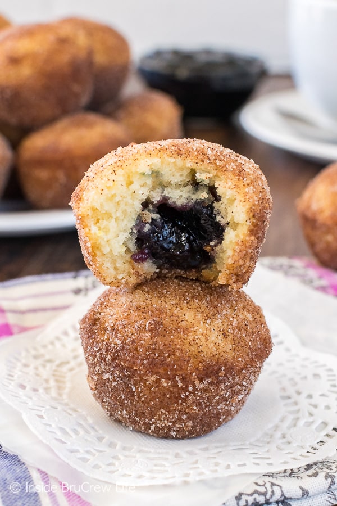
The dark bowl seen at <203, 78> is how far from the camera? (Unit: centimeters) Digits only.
61

